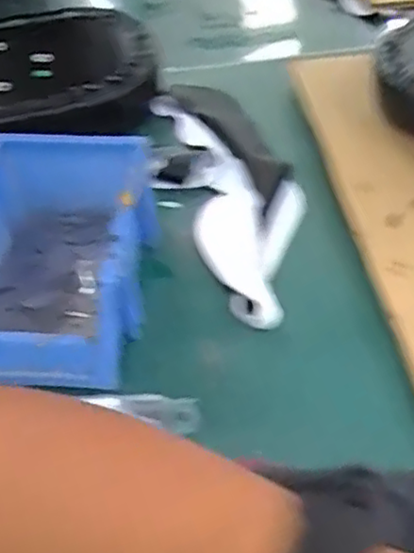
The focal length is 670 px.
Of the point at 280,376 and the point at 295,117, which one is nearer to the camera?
the point at 280,376

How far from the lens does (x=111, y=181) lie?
20.88 inches

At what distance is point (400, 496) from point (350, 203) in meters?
0.33

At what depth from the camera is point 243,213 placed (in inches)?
21.02

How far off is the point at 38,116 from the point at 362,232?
11.43 inches

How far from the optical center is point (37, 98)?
58.7 centimetres

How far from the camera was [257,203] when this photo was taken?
1.804ft

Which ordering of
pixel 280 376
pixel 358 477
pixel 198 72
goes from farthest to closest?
pixel 198 72 > pixel 280 376 > pixel 358 477

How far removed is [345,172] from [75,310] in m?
0.23

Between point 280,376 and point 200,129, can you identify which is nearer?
point 280,376

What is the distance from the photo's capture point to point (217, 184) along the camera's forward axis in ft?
1.82

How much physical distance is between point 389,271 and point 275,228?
9.7 centimetres

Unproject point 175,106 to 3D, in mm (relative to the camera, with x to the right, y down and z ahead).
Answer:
(-29, -162, 641)

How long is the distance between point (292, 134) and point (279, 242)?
0.18 m

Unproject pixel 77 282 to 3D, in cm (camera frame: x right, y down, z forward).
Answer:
(-9.4, 0.4, 50.0)

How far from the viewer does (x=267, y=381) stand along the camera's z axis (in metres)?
0.49

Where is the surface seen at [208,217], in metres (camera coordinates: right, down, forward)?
(0.002, -0.047, 0.529)

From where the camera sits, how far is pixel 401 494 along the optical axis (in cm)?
21.3

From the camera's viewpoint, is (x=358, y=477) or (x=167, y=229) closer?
(x=358, y=477)

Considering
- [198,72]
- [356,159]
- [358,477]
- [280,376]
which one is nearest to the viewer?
[358,477]

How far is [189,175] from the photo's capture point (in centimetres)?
55.7

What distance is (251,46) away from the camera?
73.3 cm

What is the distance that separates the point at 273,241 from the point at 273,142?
0.16 metres
